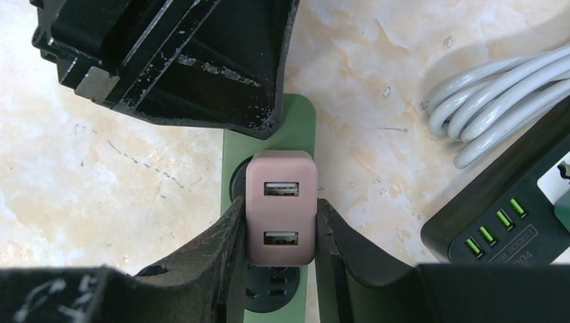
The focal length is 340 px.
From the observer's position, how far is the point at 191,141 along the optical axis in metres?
0.194

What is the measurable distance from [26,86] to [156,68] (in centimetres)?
14.4

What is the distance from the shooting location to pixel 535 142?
0.186 metres

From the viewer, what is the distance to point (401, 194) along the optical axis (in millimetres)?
201

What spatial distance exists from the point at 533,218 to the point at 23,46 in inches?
11.37

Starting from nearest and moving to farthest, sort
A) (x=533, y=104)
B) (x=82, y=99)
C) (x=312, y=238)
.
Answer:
(x=312, y=238)
(x=533, y=104)
(x=82, y=99)

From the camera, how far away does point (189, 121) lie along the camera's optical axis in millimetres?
122

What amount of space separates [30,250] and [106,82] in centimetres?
16.4

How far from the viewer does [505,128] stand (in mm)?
158

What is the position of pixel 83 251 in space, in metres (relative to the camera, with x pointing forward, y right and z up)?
(0.197, -0.116, -0.052)

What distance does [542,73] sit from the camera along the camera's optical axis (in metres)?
0.154

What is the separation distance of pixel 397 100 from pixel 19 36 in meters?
0.212

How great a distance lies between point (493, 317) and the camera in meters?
0.031

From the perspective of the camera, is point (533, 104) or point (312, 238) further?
point (533, 104)

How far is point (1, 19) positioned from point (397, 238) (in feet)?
0.830

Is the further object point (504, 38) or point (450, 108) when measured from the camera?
point (504, 38)

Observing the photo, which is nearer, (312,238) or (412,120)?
(312,238)

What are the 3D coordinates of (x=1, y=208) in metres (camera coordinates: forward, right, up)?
(0.193, -0.159, -0.027)

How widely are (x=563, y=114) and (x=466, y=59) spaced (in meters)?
0.062

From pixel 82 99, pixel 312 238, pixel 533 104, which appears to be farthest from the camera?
pixel 82 99

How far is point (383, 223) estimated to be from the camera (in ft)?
0.665

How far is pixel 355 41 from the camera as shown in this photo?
0.192m

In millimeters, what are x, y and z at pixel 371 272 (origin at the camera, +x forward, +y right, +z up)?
(71, 18, -23)
